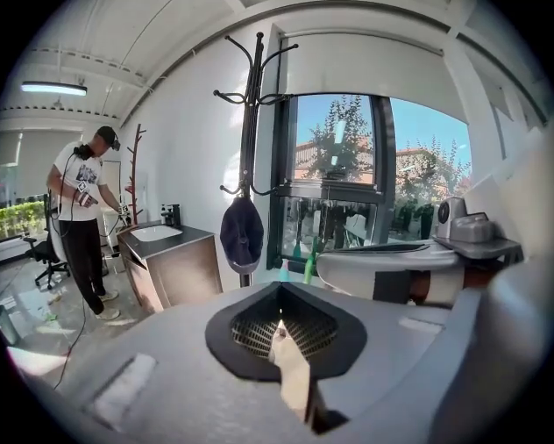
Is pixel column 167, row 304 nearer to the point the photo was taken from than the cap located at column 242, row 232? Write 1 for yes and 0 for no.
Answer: 0
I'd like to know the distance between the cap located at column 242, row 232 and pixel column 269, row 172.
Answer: 63.4 cm
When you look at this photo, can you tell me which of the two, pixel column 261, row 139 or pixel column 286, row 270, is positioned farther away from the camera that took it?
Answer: pixel column 286, row 270
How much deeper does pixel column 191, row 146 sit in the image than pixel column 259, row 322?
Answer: 73.5 cm
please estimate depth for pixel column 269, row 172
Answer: 84.9 cm
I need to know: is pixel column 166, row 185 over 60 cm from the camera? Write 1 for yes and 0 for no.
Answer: 1
